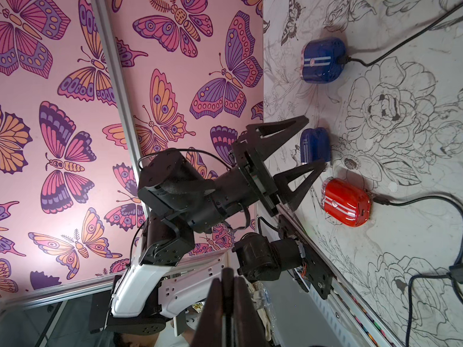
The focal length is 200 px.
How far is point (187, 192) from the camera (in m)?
0.247
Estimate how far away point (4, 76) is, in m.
0.505
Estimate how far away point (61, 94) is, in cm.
54.3
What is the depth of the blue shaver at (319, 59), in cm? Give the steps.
Actual size ≈ 6.6 cm
Edge pixels: (302, 59), (346, 61)
Size in pixels = √((346 − 302)² + (61 − 59)²) = 44 px
Depth = focal length × actual size / size in pixels = 200 × 6.6 / 44 = 30.0 cm
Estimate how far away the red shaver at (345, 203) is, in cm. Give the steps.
Actual size ≈ 5.1 cm
Edge pixels: (337, 219), (354, 186)
Size in pixels = √((354 − 337)² + (219 − 186)²) = 37 px
Depth = focal length × actual size / size in pixels = 200 × 5.1 / 37 = 27.6 cm
